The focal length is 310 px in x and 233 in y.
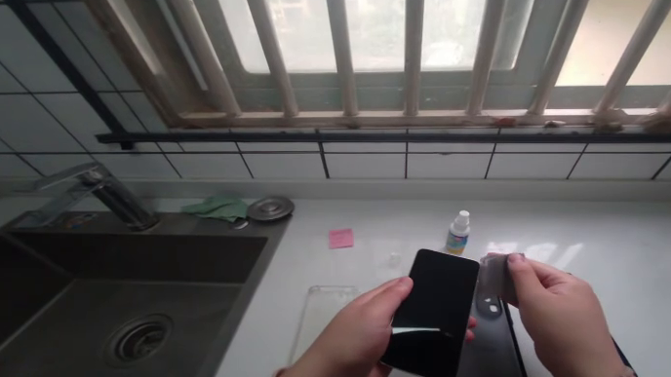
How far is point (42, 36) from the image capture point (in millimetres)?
493

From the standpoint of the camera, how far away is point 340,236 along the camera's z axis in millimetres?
545

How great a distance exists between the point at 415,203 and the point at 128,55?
1.806 ft

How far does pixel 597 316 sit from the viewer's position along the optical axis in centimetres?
25.8

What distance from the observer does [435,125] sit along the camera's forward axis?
0.494 m

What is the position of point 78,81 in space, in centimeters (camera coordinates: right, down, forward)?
(-38.6, -22.1, 53.1)

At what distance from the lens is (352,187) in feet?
2.017

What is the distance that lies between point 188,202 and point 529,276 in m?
0.606

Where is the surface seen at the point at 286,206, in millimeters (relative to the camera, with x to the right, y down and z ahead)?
(-91, 46, 632)

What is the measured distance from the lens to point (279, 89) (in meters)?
0.503

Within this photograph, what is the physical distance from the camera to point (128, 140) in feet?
2.000

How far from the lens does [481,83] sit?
43.7 cm

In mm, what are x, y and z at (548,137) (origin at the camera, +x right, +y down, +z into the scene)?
(352, -111, 466)

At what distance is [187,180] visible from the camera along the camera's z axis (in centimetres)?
66.8

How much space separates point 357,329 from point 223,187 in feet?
1.603
